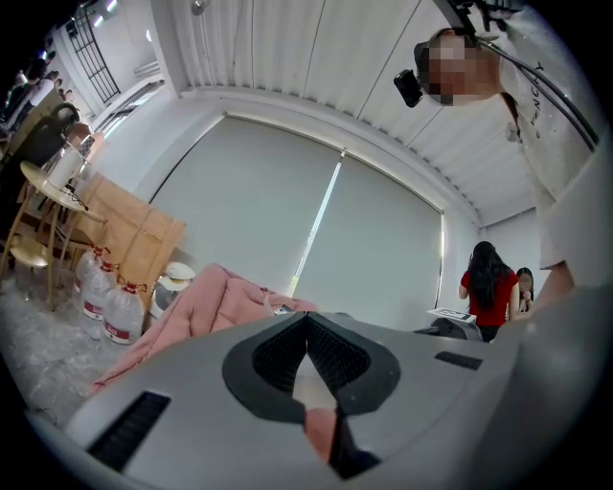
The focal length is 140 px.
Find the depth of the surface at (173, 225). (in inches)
In camera coordinates, the surface at (173, 225) has a depth of 32.2in.
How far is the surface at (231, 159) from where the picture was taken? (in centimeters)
The depth of the surface at (231, 159) is 132.0cm.
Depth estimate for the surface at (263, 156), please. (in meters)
The camera sees the surface at (263, 156) at a depth of 1.390m.
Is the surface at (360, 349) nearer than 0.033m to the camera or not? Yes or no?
no
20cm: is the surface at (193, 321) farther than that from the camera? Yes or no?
yes
